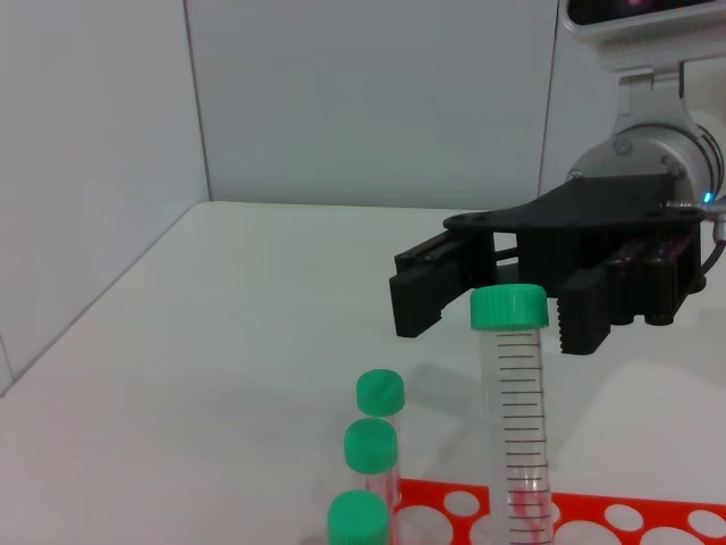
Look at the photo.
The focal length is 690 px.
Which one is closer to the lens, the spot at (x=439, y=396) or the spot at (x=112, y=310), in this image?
the spot at (x=439, y=396)

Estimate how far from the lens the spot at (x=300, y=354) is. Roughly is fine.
52 cm

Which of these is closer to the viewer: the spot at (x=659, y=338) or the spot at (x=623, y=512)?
the spot at (x=623, y=512)

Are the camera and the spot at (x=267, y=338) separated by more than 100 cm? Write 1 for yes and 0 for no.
0

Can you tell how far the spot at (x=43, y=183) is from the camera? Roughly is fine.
51 cm

